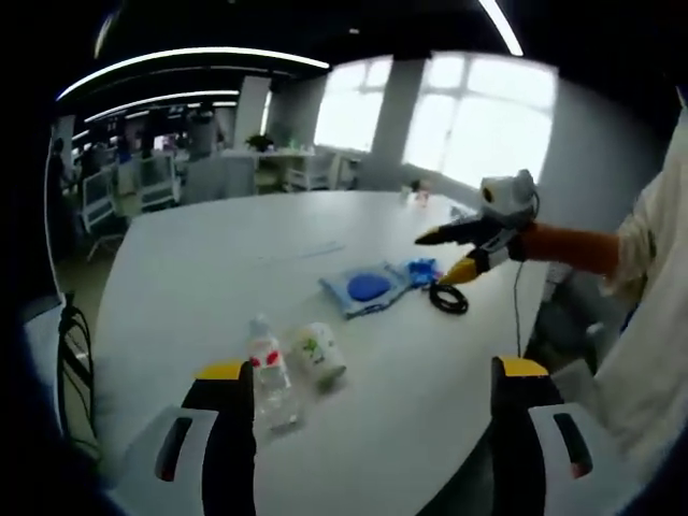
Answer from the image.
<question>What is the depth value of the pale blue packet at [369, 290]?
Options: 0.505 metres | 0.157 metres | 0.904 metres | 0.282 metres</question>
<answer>0.505 metres</answer>
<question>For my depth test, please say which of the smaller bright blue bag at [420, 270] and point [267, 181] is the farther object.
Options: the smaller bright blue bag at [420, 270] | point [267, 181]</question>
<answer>point [267, 181]</answer>
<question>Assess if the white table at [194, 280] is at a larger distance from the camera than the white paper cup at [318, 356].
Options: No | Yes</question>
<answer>Yes</answer>
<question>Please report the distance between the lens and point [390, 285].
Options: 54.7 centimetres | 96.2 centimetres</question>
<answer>54.7 centimetres</answer>
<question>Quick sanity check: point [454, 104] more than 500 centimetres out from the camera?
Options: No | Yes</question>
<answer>No</answer>
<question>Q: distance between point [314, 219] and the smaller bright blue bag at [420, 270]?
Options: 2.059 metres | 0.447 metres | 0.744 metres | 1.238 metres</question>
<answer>0.447 metres</answer>
